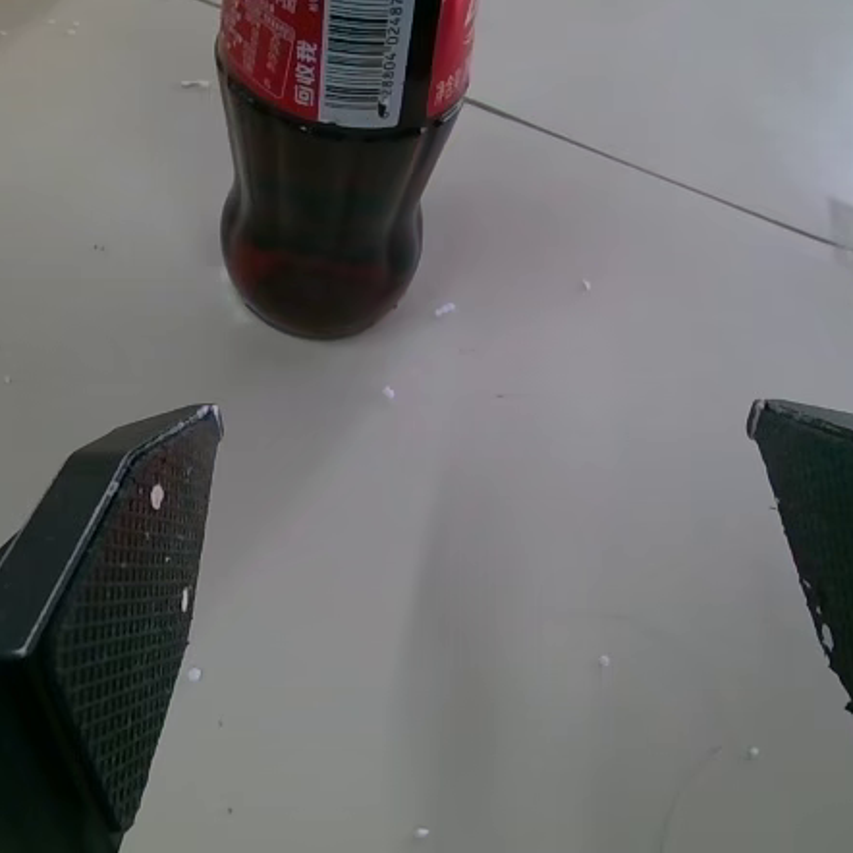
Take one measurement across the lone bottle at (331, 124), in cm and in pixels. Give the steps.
Physical size ~ 5.0 cm
Opposite edges: (224, 111), (446, 139)
Size in pixels = sqrt((446 - 224)**2 + (139 - 111)**2) = 224 px
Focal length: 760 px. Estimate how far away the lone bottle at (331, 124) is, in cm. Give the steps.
Distance from the camera = focal length * physical size / size in pixels = 760 * 5.0 / 224 = 17.0 cm
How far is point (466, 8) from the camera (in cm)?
14.8
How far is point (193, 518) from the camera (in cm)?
9.0
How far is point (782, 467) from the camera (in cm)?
9.5
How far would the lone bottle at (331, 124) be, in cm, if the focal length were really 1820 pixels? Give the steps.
Distance from the camera = focal length * physical size / size in pixels = 1820 * 5.0 / 224 = 40.6 cm
